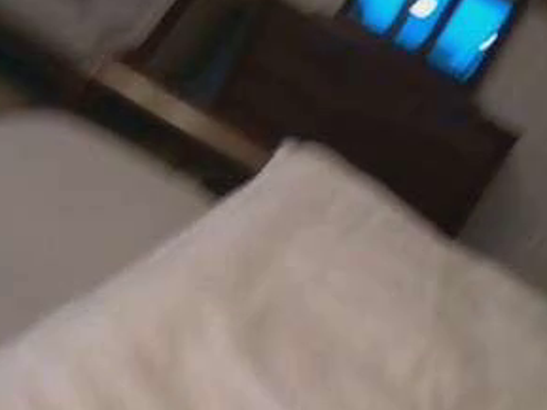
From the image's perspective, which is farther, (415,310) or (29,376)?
(415,310)

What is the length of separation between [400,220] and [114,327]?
94.3cm

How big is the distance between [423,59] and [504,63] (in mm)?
366

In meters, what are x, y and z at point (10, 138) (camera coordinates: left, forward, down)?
(0.450, 1.369, -0.109)

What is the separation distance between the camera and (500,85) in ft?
11.14

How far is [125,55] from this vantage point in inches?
115.16

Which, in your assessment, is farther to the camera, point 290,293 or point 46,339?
point 290,293

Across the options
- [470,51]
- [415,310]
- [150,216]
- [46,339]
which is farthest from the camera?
[470,51]

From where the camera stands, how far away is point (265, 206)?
113.9 centimetres

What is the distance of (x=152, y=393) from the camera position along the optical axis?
508mm

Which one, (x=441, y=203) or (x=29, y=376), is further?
(x=441, y=203)

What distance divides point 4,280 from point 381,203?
2.542 ft

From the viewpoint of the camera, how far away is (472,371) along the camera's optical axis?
855mm

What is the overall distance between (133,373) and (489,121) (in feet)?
8.68

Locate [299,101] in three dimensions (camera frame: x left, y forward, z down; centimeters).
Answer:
(-11.4, 308.5, -40.7)

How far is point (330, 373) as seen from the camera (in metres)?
0.67

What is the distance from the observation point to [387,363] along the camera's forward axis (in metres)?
0.75

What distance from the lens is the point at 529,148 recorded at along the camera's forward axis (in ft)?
11.19

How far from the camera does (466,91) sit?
3408 mm

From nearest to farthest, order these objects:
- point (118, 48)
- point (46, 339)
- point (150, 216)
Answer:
point (46, 339)
point (150, 216)
point (118, 48)

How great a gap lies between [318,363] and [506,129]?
97.49 inches

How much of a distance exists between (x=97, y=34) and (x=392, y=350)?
248.2cm

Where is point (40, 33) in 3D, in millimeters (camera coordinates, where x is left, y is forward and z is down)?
(853, 2981, -625)
